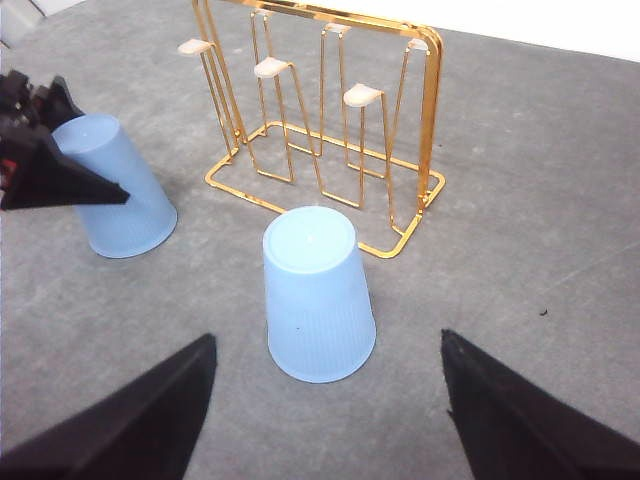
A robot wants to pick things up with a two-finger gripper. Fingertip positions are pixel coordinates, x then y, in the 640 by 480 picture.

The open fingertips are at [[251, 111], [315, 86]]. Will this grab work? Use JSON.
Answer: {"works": false, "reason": "blocked"}

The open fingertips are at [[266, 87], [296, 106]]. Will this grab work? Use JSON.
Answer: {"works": true}

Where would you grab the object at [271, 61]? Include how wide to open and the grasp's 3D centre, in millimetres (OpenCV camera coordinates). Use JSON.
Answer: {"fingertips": [[261, 92], [305, 96]], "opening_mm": 37, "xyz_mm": [-37, -118, 371]}

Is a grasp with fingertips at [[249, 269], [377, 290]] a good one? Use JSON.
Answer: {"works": true}

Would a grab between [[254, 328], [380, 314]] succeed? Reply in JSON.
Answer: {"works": false, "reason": "slips"}

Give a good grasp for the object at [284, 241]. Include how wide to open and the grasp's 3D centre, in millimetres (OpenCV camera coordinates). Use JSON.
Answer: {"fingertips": [[250, 290], [378, 270]], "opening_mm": 81, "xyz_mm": [-9, 26, 282]}

